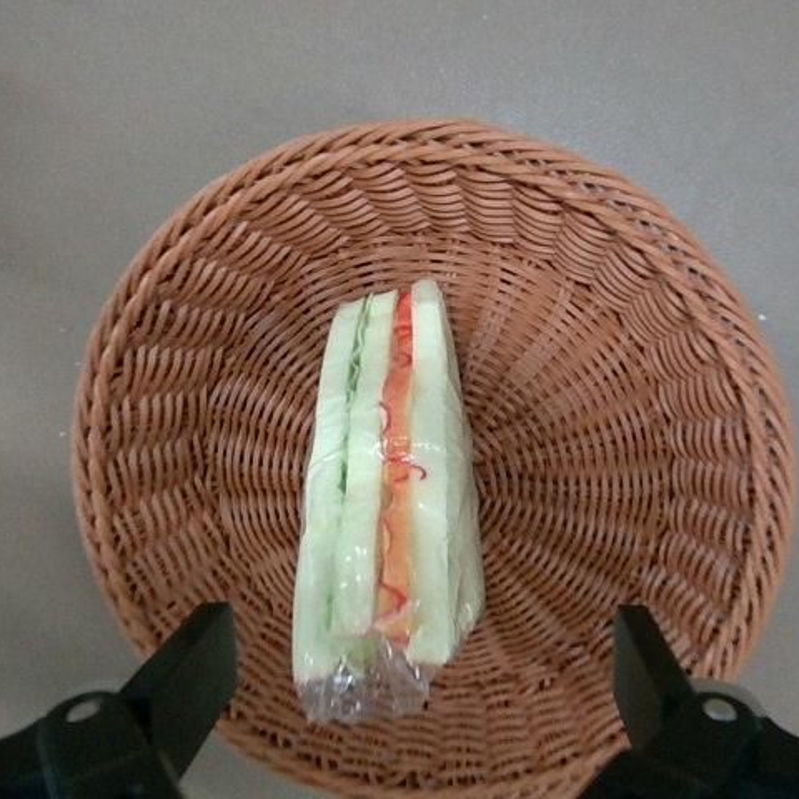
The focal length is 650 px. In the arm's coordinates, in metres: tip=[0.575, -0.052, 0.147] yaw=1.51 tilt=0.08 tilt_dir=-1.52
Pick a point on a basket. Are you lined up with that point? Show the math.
Basket: pixel (640, 450)
Going straight down, the gripper lands at: (448, 551)
Gap right in the image ≈ 0.074 m
Gap up in the image ≈ 0.011 m
Image right, in the arm's axes = (cos(yaw), sin(yaw)) = (cos(1.51), sin(1.51)) = (0.061, 0.998)
Image up, in the arm's axes = (-sin(yaw), cos(yaw)) = (-0.998, 0.061)
Move = gap right · image right + gap up · image up = 0.074 · (0.061, 0.998) + 0.011 · (-0.998, 0.061) = (-0.006, 0.075) m
Target = tip + move = (0.575, -0.052) + (-0.006, 0.075) = (0.569, 0.023) m
Length of the move = √((-0.006)² + 0.075²) = 0.075 m
Lined up (within 0.02 m)? 0.075 ≥ 0.02, so no
